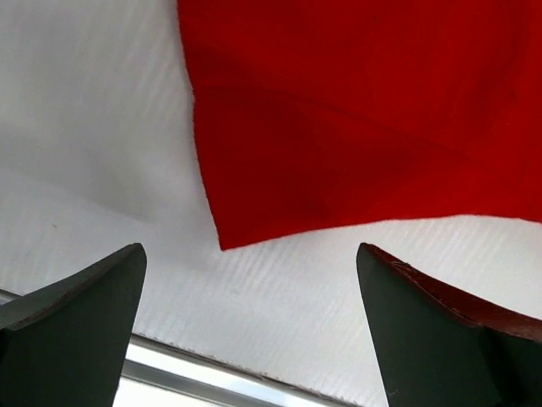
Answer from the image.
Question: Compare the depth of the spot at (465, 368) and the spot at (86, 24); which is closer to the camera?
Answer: The spot at (465, 368)

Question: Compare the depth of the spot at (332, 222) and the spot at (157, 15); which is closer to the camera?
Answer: The spot at (157, 15)

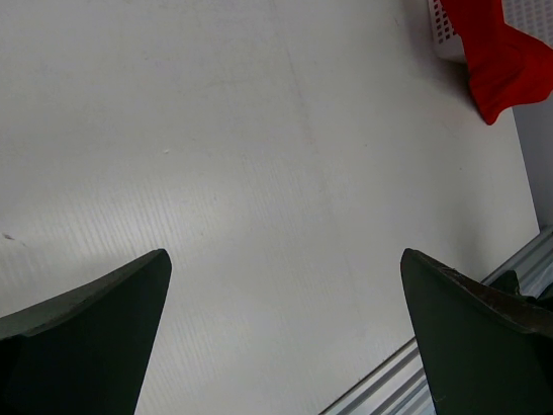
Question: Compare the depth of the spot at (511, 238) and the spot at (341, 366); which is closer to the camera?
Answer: The spot at (341, 366)

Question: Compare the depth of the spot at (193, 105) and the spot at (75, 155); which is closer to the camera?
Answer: The spot at (75, 155)

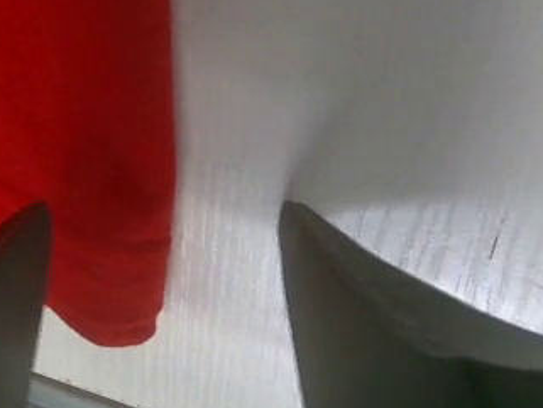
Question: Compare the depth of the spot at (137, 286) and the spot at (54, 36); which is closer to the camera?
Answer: The spot at (54, 36)

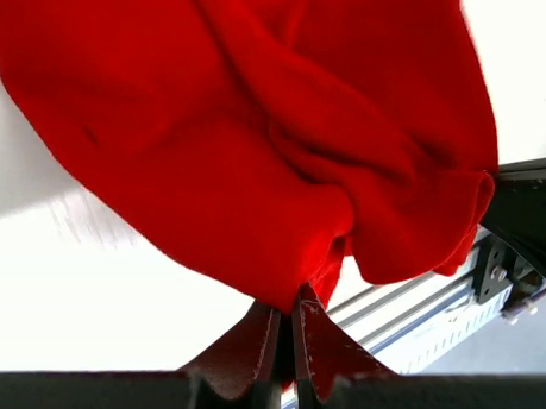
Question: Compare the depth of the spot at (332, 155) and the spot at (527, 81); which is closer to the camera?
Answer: The spot at (332, 155)

